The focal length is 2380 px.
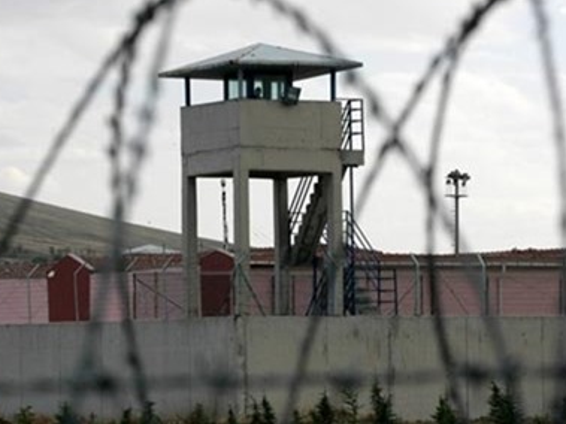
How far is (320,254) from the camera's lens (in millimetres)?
41049

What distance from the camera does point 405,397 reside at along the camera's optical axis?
119 ft

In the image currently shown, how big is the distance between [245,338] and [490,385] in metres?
3.83

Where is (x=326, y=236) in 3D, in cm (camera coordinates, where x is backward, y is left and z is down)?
(-4074, -74, 42)

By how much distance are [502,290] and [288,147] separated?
541 cm

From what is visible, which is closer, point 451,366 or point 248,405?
point 451,366

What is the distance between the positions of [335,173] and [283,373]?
516 centimetres

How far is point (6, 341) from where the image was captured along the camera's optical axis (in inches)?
1552

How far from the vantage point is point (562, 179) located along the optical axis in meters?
12.7

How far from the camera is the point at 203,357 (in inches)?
1419

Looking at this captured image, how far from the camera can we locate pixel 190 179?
40.4m

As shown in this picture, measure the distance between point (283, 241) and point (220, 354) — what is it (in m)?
5.97

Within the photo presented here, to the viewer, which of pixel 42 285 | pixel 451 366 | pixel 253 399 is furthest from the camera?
pixel 42 285

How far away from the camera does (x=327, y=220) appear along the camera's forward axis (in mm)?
40235

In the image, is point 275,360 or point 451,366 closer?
point 451,366

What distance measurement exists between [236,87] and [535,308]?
277 inches

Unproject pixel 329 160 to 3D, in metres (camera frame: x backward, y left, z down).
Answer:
(-39.79, -0.77, -0.86)

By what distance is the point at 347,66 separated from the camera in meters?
37.5

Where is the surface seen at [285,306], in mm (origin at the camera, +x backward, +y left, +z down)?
(-38545, -48, 1537)

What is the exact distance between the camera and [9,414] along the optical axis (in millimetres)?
39052

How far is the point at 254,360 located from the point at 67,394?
10.7 ft

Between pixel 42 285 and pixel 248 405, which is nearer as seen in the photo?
pixel 248 405

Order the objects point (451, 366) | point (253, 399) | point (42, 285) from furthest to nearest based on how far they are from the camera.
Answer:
point (42, 285) → point (253, 399) → point (451, 366)
